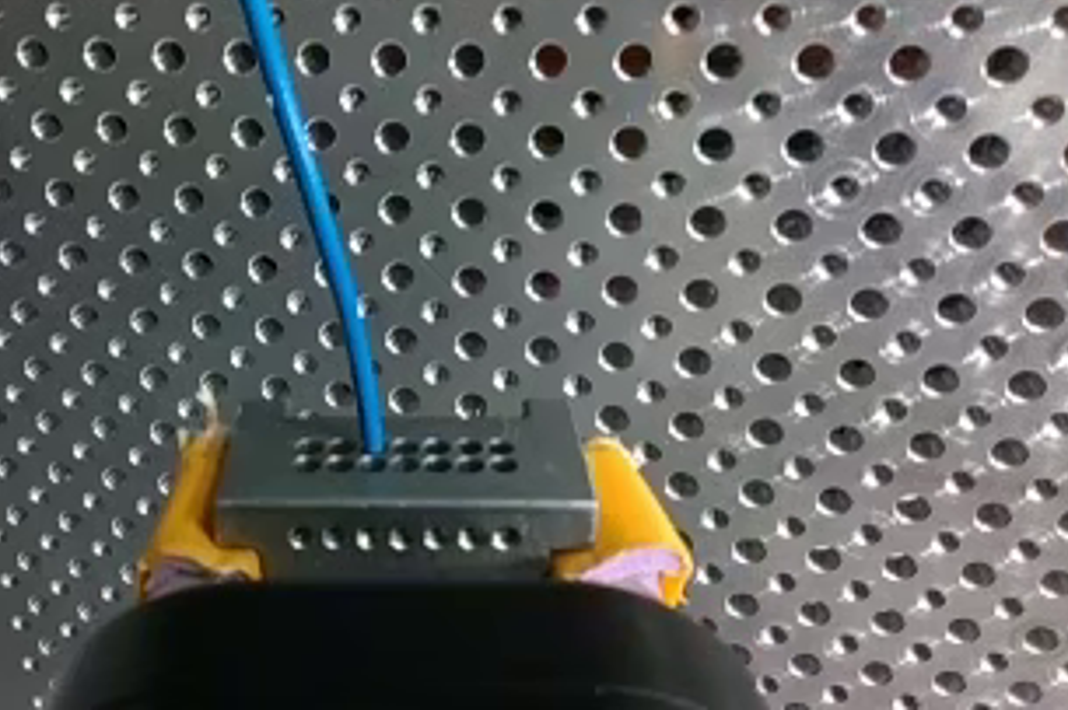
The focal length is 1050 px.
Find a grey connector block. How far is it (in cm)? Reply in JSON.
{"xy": [460, 508], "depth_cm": 11.2}
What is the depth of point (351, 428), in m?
0.124
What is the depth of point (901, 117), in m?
0.245
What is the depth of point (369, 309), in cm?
30.3
